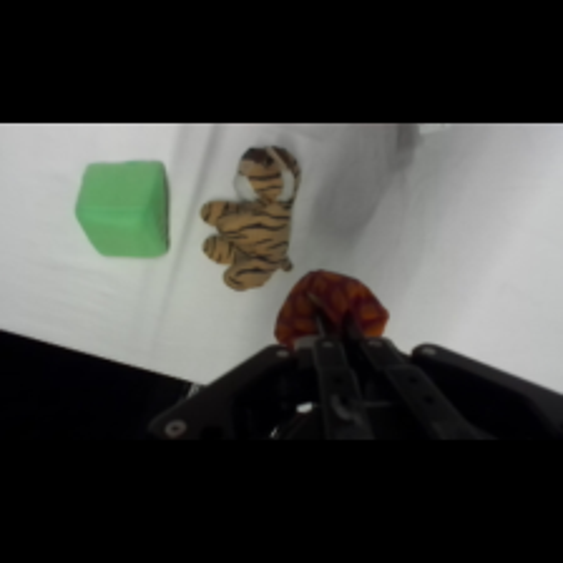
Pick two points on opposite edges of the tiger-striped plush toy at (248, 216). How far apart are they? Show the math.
Physical size ≈ 13.1 cm
Endpoints: (240, 290), (256, 150)
Size in the image = √((256 − 240)² + (290 − 150)²) = 141 px
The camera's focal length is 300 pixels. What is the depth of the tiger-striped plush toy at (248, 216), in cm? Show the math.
Depth = focal length × physical size ÷ size in the image = 300 × 13.1 ÷ 141 = 27.9 cm
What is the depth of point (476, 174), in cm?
32.3
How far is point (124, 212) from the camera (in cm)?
29.4
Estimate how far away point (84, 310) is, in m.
0.379
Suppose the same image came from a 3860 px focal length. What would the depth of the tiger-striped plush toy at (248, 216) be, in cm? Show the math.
Depth = focal length × physical size ÷ size in the image = 3860 × 13.1 ÷ 141 = 358.6 cm
